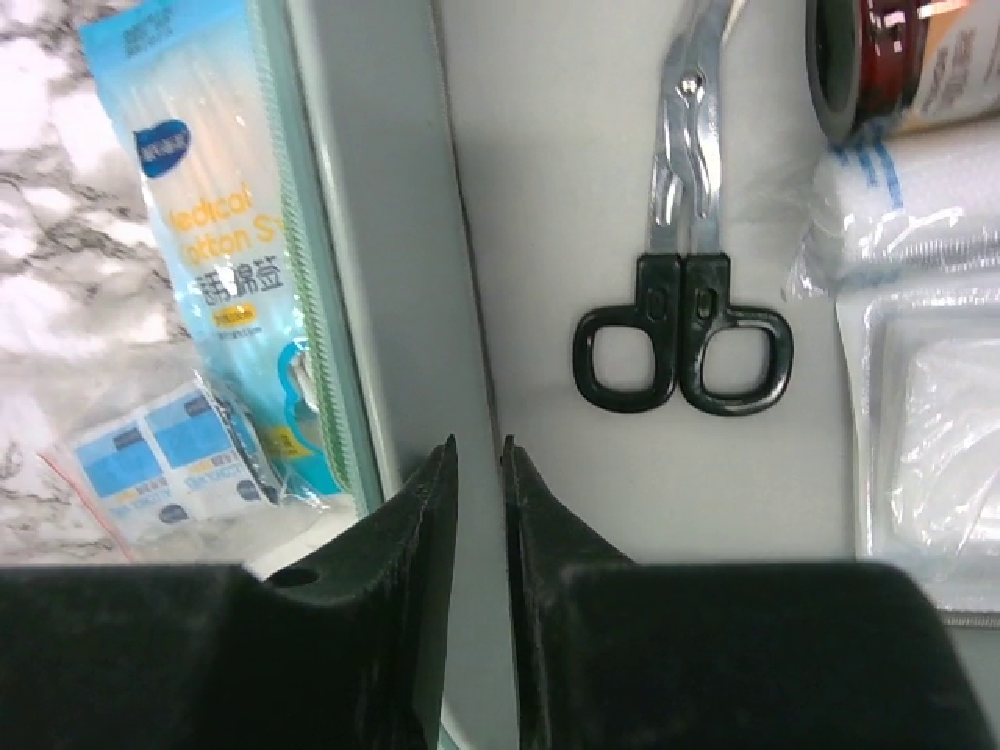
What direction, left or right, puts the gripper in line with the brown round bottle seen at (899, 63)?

Right

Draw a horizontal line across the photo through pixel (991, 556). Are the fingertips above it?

Yes

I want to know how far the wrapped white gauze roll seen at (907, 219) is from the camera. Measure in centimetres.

Around 13.4 centimeters

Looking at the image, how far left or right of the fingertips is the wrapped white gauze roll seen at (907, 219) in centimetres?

9.6 centimeters right

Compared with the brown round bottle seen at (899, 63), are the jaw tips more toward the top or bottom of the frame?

Bottom

